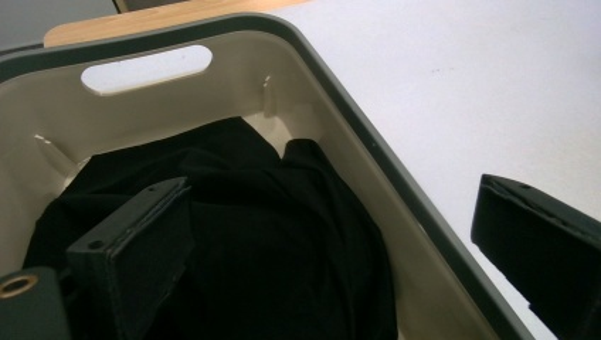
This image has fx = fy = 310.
Between the surface at x=508, y=72 and the surface at x=175, y=152, the lens is nearest to the surface at x=175, y=152.
The additional distance from the camera to the surface at x=301, y=98, beyond the surface at x=156, y=245, is one hundred forty-seven millimetres.
Measured from the camera, the surface at x=459, y=43 sits behind the surface at x=143, y=140 by one hundred thirteen millimetres.
